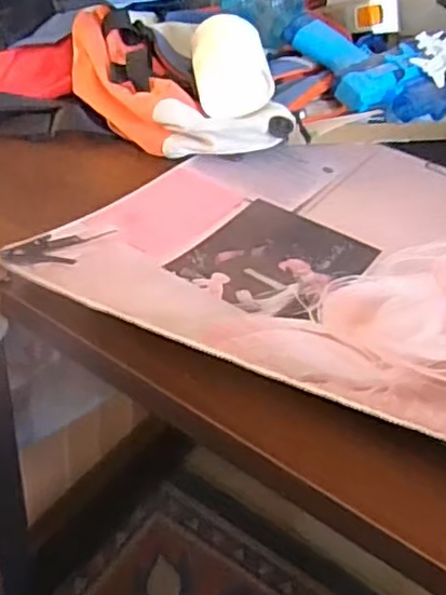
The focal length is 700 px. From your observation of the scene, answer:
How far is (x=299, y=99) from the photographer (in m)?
0.66

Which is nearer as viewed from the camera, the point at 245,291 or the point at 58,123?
the point at 245,291

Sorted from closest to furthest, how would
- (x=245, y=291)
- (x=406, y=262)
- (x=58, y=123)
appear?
1. (x=245, y=291)
2. (x=406, y=262)
3. (x=58, y=123)

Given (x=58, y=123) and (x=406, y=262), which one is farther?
(x=58, y=123)

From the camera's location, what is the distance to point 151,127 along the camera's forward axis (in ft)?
2.08

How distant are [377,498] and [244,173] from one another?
0.33 meters

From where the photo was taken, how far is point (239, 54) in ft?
2.19

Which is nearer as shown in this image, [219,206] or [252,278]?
[252,278]

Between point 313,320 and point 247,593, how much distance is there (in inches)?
30.61

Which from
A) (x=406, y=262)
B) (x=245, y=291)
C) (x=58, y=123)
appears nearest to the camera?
(x=245, y=291)

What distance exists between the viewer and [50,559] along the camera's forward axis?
113.5 centimetres

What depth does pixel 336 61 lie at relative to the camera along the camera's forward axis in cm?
69.5

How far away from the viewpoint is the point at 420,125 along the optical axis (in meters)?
0.71

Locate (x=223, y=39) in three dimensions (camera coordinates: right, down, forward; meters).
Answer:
(0.000, -0.260, 0.683)

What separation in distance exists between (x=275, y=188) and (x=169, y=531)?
0.77 m

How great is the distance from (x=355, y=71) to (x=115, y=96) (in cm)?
24.1

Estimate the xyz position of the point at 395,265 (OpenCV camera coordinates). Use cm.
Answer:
(13.7, -2.7, 55.2)

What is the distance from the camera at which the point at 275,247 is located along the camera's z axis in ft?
1.81

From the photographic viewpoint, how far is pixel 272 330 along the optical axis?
46.2 cm

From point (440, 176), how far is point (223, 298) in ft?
0.99

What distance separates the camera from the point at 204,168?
2.077 ft

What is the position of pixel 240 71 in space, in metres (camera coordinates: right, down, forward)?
(0.017, -0.216, 0.652)

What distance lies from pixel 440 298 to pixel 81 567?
850 millimetres
